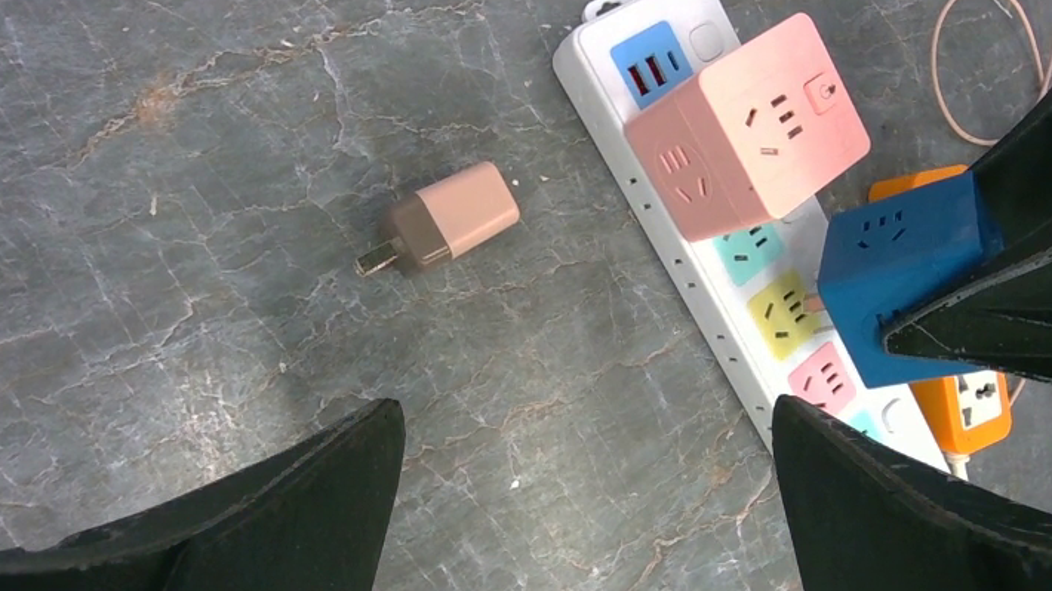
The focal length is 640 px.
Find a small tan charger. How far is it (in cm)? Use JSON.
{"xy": [460, 211], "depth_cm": 23.1}
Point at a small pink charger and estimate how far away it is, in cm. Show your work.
Position in the image: (747, 138)
Endpoints: (658, 193), (841, 83)
Apparent span = √((841 - 658)² + (193 - 83)²) = 214 px
True span ≈ 8.0 cm
Depth = focal length · true span / apparent span = 640 · 8.0 / 214 = 23.9 cm
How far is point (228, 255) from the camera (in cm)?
23.8
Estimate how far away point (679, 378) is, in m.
0.315
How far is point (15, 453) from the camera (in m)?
0.212
